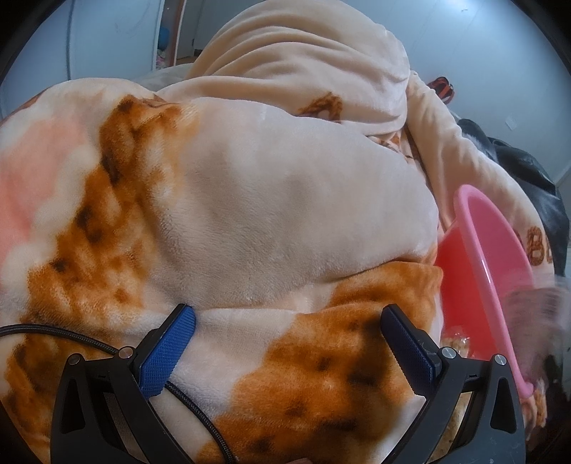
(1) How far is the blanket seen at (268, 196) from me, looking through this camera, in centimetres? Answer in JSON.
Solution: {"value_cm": 9.1}
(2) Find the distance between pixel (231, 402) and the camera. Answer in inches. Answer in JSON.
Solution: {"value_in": 2.9}
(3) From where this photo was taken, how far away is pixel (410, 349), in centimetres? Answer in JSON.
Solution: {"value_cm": 7.3}
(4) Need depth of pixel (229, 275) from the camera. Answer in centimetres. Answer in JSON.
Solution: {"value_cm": 9.4}
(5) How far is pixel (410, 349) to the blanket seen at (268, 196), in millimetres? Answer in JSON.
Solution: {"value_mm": 90}
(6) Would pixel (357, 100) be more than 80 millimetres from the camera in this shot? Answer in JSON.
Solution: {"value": true}
